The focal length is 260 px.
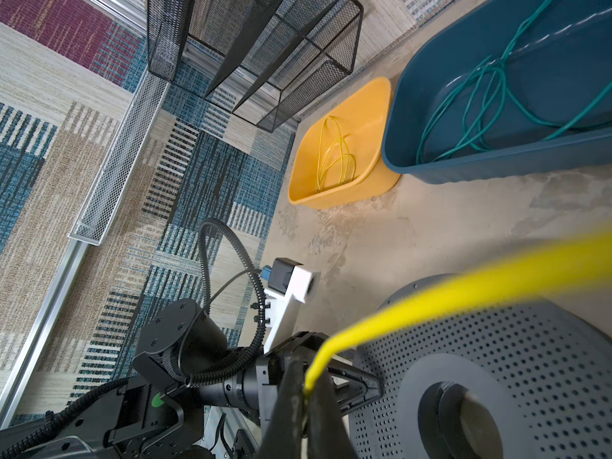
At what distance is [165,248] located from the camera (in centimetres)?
65.3

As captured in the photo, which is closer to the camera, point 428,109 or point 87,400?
point 87,400

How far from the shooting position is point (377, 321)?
6.2 cm

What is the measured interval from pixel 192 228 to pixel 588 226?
713 millimetres

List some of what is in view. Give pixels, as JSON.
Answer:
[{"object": "yellow cable", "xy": [498, 274]}]

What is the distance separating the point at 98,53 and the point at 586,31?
0.840m

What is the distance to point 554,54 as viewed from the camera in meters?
0.247

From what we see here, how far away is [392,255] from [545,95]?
212 mm

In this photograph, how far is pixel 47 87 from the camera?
0.543 metres

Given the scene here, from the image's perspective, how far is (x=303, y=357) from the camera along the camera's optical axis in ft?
0.798

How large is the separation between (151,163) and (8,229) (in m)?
0.286

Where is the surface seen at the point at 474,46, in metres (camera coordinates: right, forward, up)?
(0.191, 0.289, 0.193)

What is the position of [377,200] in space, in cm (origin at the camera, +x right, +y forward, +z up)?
(10.9, 39.5, 4.1)

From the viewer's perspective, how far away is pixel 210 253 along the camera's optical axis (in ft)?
2.328

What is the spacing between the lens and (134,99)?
0.562 m

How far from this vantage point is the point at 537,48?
26.0 cm

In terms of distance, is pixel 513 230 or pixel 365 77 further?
pixel 365 77

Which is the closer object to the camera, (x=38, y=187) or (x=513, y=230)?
(x=513, y=230)
